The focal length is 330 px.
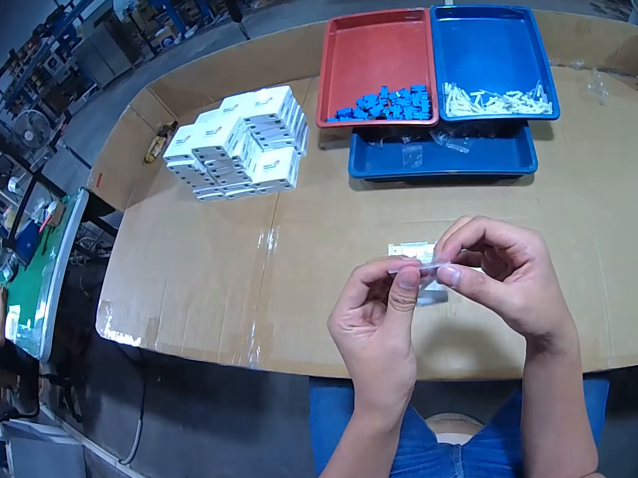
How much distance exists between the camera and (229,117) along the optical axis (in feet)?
2.07

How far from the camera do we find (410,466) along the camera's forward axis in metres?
0.39

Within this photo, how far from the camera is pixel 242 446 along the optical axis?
3.876 feet

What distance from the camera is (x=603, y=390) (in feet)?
1.18

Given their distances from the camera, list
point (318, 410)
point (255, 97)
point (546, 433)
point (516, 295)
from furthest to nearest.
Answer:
point (255, 97), point (318, 410), point (546, 433), point (516, 295)

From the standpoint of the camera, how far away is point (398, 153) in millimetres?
633

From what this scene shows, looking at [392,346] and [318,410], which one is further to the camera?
[318,410]

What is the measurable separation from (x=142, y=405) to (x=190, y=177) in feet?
4.68

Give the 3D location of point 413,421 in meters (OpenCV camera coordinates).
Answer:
(0.148, 0.309, 0.475)

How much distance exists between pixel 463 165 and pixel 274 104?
38.9 cm

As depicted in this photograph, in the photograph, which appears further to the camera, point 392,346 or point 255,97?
point 255,97

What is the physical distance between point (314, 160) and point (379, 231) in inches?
9.22

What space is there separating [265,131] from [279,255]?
0.26 m

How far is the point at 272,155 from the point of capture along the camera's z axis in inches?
27.51

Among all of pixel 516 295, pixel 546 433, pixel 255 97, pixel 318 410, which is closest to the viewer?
pixel 516 295

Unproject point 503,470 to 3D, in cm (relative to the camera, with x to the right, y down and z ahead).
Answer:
(24.8, 33.6, 32.8)

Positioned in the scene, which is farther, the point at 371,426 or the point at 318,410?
the point at 318,410

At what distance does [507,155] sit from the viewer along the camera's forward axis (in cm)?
54.7

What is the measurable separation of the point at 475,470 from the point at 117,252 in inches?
38.84

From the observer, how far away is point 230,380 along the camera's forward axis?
4.224 ft

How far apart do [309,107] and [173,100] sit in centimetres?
54.1

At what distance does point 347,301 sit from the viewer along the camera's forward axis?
25.9 centimetres

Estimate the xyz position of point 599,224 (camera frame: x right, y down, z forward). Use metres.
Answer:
(0.485, -0.037, 0.422)
